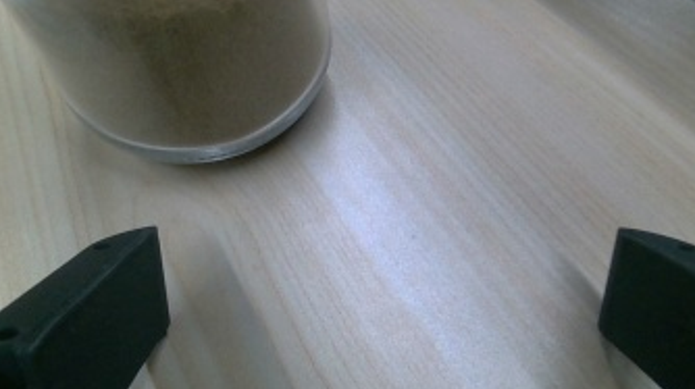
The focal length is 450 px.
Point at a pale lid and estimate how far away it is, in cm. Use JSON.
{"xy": [175, 59], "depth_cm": 11.3}
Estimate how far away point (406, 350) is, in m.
0.121
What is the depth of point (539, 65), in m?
0.169
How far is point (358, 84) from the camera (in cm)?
16.5
